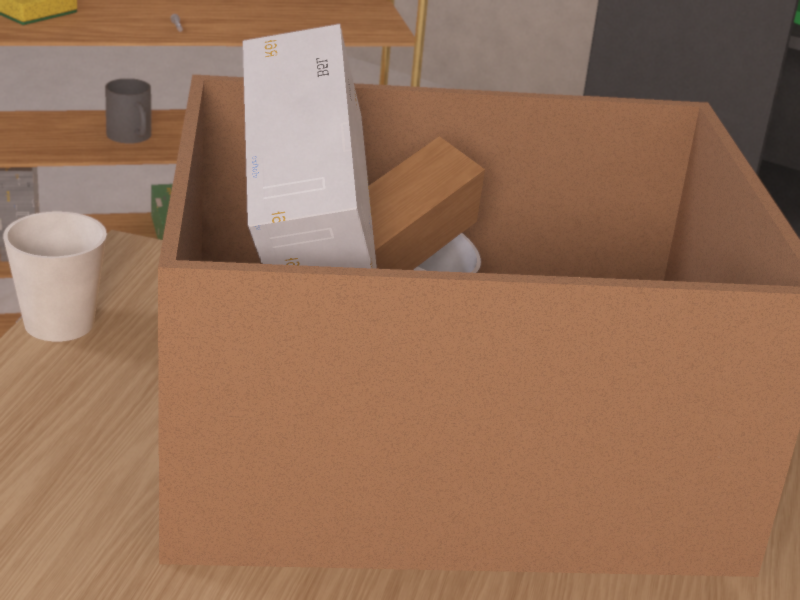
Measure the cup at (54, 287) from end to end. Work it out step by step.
Physical size ≈ 10.5 cm
Edge pixels: (54, 212), (54, 340)
Size in pixels = 340 − 212 = 128 px
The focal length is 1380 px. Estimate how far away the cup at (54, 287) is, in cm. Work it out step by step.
Depth = focal length × physical size ÷ size in pixels = 1380 × 10.5 ÷ 128 = 113.2 cm
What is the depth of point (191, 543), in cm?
88.9
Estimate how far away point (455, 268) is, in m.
1.07
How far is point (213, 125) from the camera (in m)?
1.06
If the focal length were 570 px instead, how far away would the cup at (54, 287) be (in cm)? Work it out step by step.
Depth = focal length × physical size ÷ size in pixels = 570 × 10.5 ÷ 128 = 46.8 cm
